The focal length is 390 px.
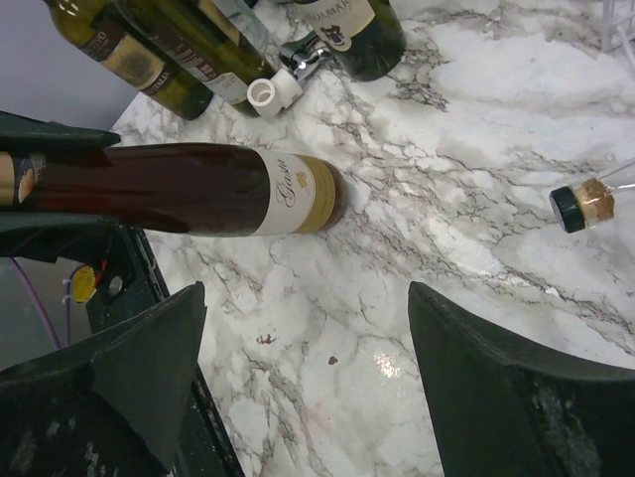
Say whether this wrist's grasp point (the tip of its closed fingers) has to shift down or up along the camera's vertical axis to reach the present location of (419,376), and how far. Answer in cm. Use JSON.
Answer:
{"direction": "down", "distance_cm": 8.8}

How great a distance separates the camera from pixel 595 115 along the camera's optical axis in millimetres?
299

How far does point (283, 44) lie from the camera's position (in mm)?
491

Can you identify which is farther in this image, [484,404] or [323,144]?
[323,144]

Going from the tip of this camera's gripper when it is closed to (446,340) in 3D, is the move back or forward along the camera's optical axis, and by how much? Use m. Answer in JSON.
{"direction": "back", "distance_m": 0.049}

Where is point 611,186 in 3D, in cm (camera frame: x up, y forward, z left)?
(4.0, 27.9, -21.1)

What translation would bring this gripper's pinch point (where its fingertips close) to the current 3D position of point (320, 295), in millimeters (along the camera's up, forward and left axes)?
(-34, 233, -6)

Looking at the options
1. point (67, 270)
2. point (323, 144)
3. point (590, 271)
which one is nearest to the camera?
point (590, 271)

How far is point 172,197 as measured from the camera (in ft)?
0.830

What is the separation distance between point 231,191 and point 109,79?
612 millimetres

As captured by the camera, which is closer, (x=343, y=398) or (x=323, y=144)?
(x=343, y=398)

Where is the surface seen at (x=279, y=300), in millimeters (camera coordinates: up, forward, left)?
(-62, 408, 43)

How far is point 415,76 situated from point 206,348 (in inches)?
14.70

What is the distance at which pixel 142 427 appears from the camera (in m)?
0.096

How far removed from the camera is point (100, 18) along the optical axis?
45.1cm

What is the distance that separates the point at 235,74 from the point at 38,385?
44.8 centimetres

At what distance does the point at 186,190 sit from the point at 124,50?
0.340 meters

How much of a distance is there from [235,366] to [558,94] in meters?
0.395

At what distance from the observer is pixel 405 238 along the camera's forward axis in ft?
1.160

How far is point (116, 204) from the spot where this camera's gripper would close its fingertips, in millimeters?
148

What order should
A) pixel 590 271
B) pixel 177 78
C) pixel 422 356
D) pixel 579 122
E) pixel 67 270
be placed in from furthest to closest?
1. pixel 67 270
2. pixel 177 78
3. pixel 579 122
4. pixel 590 271
5. pixel 422 356

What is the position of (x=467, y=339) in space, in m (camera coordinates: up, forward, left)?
(-0.022, 0.088, -0.033)

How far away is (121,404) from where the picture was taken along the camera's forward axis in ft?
0.285

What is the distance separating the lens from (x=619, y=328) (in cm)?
25.3

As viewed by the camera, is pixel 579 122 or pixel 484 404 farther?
pixel 579 122

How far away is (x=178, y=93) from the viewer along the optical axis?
0.555m

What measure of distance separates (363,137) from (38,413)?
388 millimetres
